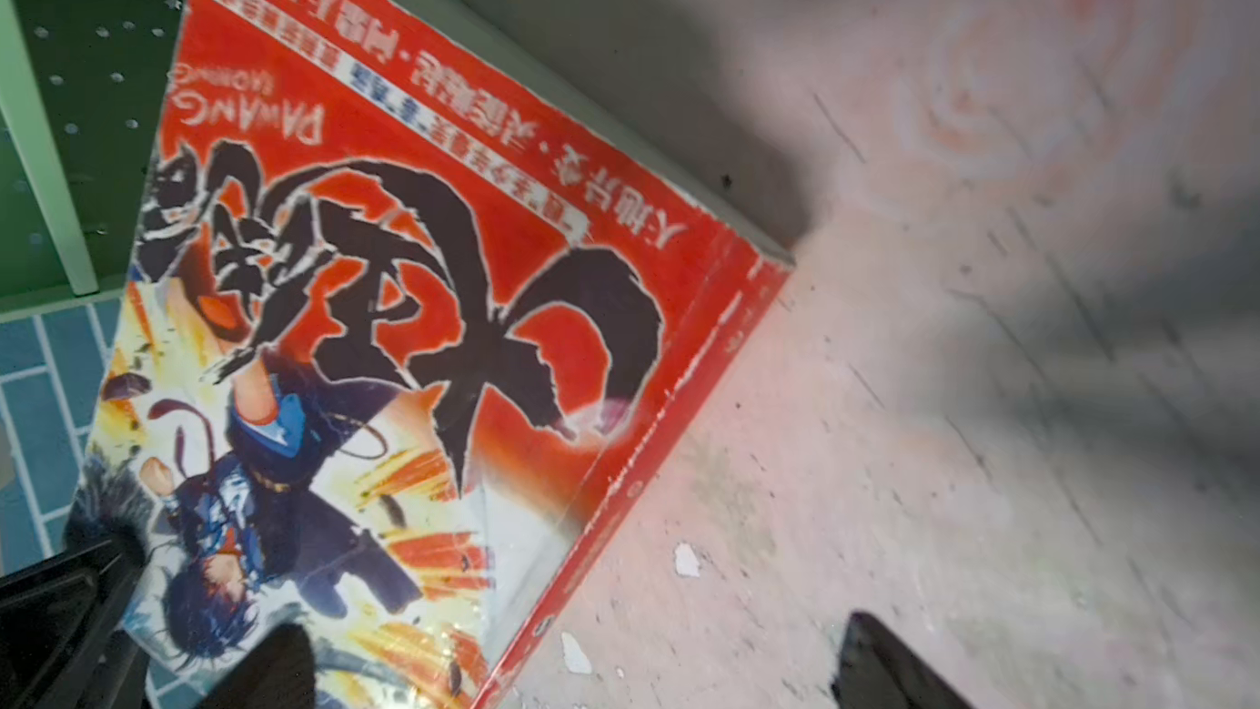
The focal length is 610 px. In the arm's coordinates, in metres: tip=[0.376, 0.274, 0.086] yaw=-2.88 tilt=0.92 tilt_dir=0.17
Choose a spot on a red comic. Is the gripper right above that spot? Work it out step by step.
Red comic: pixel (438, 316)
Spot straight below the gripper: (832, 455)
Offset right in the picture ~ -0.060 m
Offset up in the picture ~ 0.027 m
Picture right, in the arm's axes = (cos(yaw), sin(yaw)) = (cos(-2.88), sin(-2.88)) = (-0.966, -0.259)
Picture up, in the arm's axes = (-sin(yaw), cos(yaw)) = (0.259, -0.966)
Move = offset right * picture right + offset up * picture up = -0.060 * (-0.966, -0.259) + 0.027 * (0.259, -0.966) = (0.065, -0.011) m
Goal = tip + move = (0.376, 0.274) + (0.065, -0.011) = (0.441, 0.263) m
Length of the move = sqrt(0.065**2 + (-0.011)**2) = 0.066 m
Lined up (within 0.02 m)? 0.066 >= 0.02, so no
